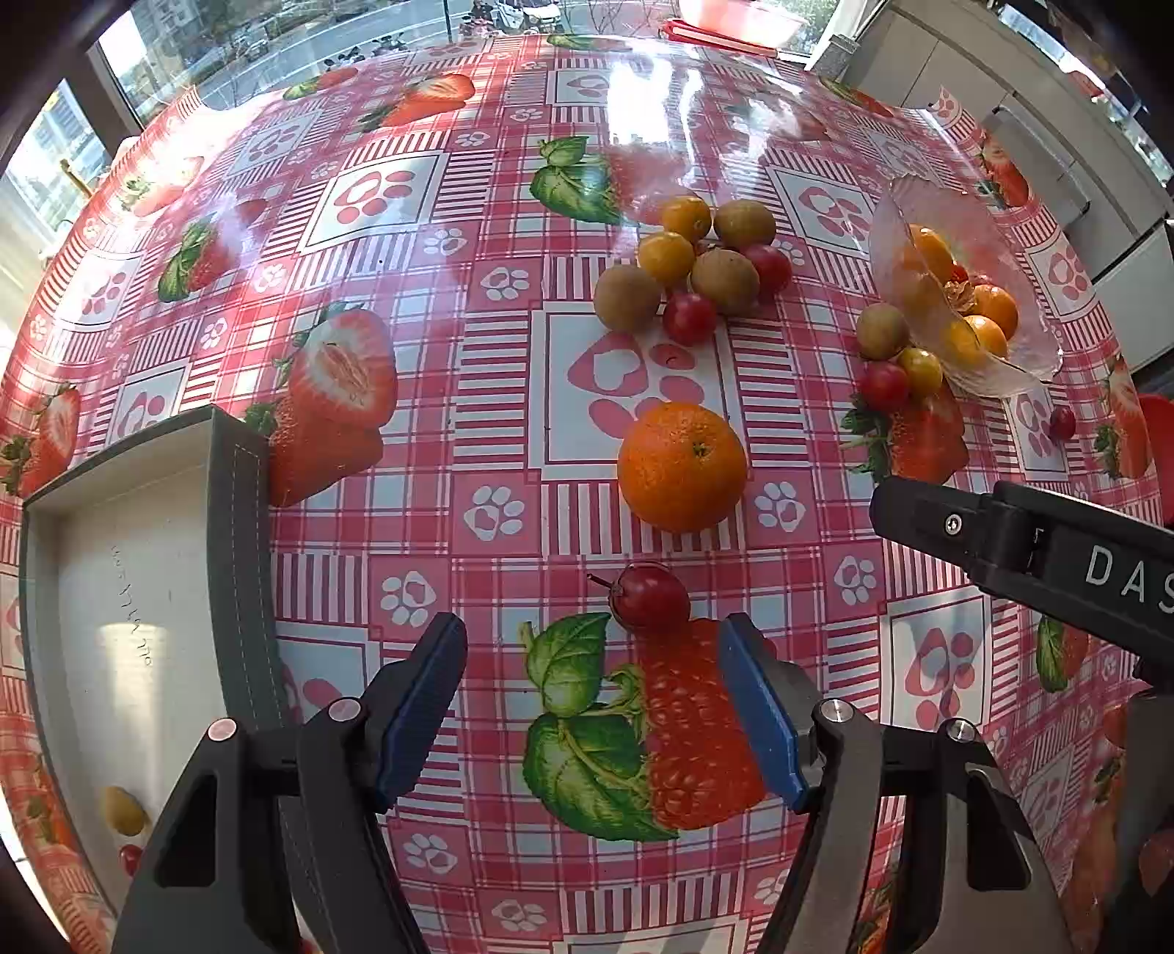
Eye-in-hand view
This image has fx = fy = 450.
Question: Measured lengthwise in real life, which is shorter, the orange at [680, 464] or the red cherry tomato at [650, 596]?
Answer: the red cherry tomato

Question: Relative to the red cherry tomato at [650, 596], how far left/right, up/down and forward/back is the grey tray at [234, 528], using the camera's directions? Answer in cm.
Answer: left: 13.7 cm, up: 1.7 cm, back: 0.6 cm

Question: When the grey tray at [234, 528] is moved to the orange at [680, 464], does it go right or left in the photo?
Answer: right

